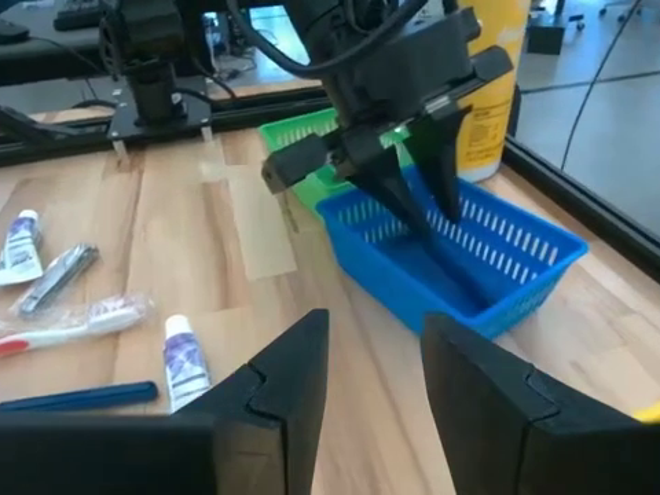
<question>Which is closest to the camera between the point at (205, 283) and the point at (17, 215)?</question>
<answer>the point at (205, 283)</answer>
<question>Give the range difference of the point at (90, 72) relative to the point at (475, 421).</question>
<answer>about 73.4 cm</answer>
<question>Range to the point at (194, 113)?</question>
<answer>about 58.3 cm</answer>
<question>Give me the depth of the point at (310, 52).</question>
<answer>about 28.8 cm</answer>
